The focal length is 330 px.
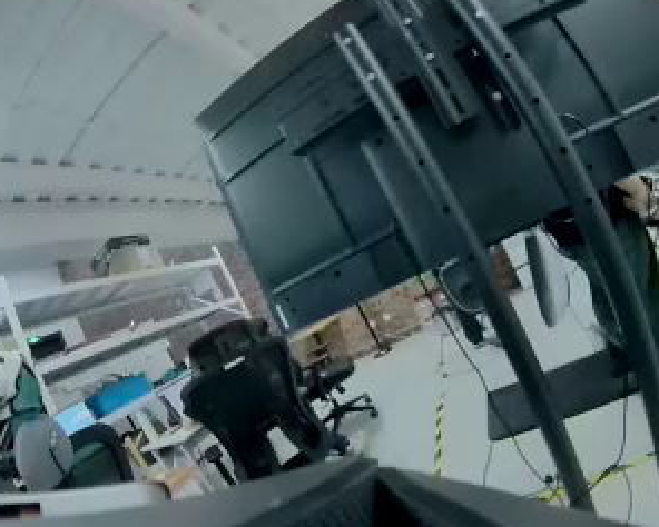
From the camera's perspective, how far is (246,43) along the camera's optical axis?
7.519 feet

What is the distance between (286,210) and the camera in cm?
83.4

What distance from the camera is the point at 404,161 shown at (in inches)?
26.12

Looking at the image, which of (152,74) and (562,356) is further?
(152,74)

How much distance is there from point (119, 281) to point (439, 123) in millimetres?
2549

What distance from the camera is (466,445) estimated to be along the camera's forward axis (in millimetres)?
1576

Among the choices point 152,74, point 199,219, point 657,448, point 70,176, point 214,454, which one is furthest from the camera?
point 199,219

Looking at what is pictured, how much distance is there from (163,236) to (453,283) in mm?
3156

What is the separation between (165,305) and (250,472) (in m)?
2.449

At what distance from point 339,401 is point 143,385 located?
1.697 m

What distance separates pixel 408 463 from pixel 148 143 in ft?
10.693

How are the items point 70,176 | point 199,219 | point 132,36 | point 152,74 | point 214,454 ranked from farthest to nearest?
point 199,219 > point 70,176 > point 152,74 > point 132,36 > point 214,454

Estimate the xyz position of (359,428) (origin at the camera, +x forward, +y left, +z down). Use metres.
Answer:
(2.451, -0.214, 1.289)

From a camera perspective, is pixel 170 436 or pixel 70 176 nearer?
pixel 170 436

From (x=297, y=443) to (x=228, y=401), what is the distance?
1.219 ft

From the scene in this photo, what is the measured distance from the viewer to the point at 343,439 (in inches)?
80.71

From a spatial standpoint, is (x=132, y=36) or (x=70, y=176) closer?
(x=132, y=36)

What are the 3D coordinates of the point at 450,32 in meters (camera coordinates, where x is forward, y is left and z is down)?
(0.542, -0.215, -0.440)

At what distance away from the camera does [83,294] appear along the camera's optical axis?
2.197 meters

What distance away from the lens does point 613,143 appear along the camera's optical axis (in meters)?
0.496

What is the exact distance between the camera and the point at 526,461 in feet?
3.907

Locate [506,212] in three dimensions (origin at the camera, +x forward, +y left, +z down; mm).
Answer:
(584, -334, -102)

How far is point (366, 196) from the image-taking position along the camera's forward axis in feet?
2.408
